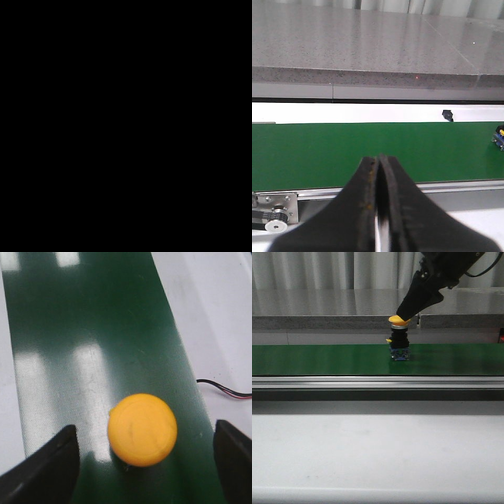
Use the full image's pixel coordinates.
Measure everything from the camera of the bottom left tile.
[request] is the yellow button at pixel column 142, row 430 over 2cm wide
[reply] Yes.
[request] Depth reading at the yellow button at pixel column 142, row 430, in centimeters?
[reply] 14.1cm.
